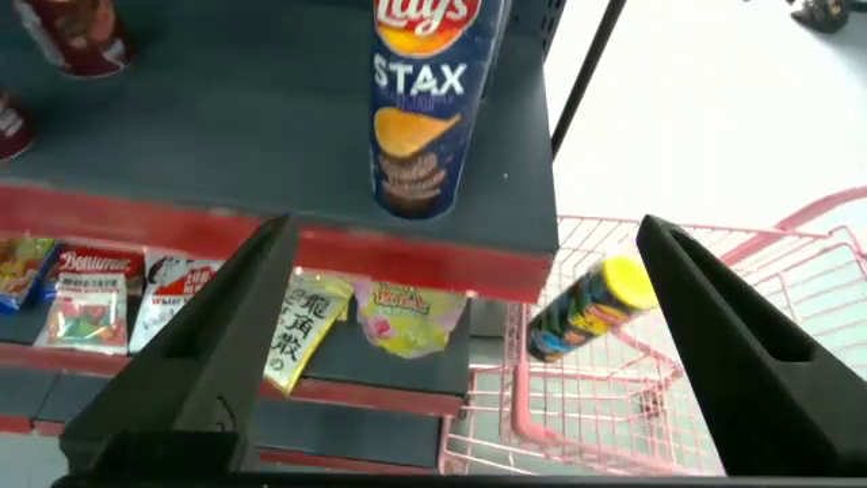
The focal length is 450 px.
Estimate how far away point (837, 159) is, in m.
1.985
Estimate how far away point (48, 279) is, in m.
0.705
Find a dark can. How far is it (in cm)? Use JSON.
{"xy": [73, 27], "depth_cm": 34.7}
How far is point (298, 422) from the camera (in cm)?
100.4
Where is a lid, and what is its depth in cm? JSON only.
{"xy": [625, 273], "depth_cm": 45.3}
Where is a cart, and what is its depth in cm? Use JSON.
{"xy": [633, 431], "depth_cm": 115.8}
